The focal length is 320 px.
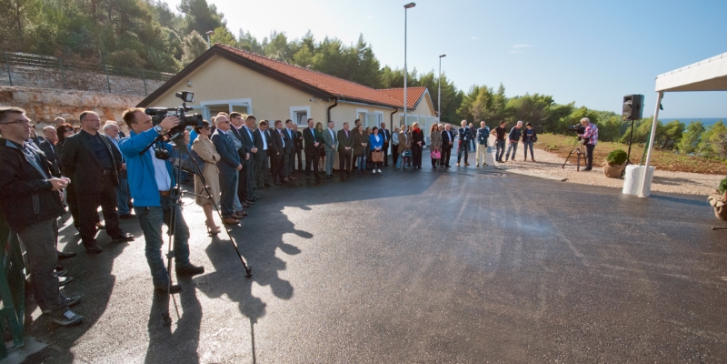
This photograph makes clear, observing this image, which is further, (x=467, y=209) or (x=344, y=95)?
(x=344, y=95)

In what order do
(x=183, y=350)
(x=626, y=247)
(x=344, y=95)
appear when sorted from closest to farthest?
(x=183, y=350), (x=626, y=247), (x=344, y=95)

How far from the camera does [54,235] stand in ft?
10.0

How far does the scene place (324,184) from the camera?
380 inches

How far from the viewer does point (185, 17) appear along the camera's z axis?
58.1m

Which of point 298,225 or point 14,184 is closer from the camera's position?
point 14,184

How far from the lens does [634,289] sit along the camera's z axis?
134 inches

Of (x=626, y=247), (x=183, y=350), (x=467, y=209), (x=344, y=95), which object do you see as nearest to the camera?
(x=183, y=350)

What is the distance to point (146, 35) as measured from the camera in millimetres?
35812

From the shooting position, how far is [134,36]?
34062mm

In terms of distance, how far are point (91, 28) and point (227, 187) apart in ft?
125

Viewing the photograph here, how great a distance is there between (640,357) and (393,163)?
36.5ft

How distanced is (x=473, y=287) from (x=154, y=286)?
3.60 m

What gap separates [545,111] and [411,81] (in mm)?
23889

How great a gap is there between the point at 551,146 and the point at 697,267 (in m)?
21.3

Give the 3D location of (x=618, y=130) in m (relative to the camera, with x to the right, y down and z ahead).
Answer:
(54.14, -10.90, 67.12)

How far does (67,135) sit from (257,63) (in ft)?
25.2

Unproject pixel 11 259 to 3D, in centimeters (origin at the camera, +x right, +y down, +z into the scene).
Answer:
(-316, 70, 284)

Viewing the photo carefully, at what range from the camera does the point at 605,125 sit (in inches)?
2491

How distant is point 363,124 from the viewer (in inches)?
632

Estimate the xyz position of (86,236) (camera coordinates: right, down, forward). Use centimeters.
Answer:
(-405, 79, 462)

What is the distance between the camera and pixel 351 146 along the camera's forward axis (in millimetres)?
11391
